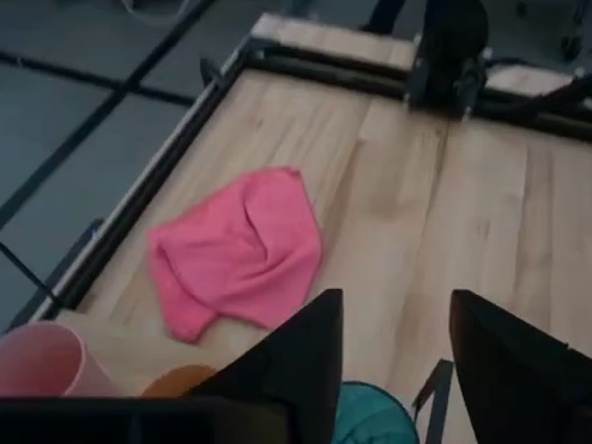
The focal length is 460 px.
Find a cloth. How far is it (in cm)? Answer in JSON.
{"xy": [234, 254], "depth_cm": 59.2}
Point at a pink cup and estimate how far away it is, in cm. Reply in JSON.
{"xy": [37, 364], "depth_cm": 40.2}
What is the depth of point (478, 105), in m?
0.808
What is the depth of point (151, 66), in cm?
229.5
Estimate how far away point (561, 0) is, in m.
2.717
